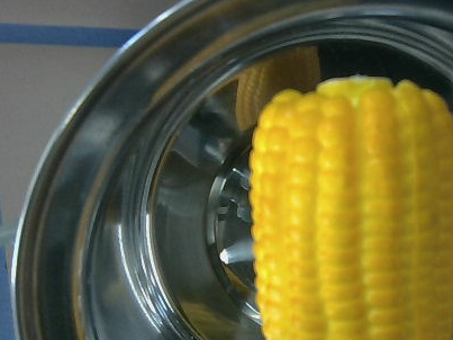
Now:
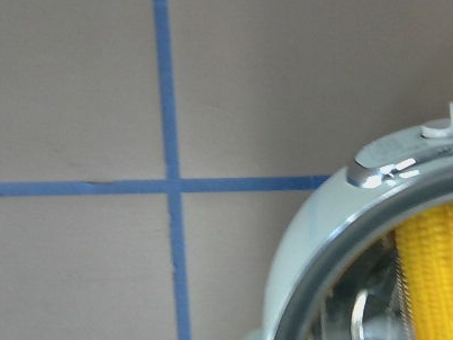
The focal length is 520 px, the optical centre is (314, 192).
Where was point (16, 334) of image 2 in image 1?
out of view
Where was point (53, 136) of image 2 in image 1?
out of view
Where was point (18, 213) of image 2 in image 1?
out of view
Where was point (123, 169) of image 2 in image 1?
out of view
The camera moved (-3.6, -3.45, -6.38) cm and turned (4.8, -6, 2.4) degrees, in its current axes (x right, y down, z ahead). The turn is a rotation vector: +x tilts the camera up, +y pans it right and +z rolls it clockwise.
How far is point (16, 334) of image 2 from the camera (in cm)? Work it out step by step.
Match in image 1: out of view, so can't triangulate
Depth by eye ~ 37.6 cm
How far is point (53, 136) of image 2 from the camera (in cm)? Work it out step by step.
Match in image 1: out of view, so can't triangulate
Depth by eye ~ 35.1 cm
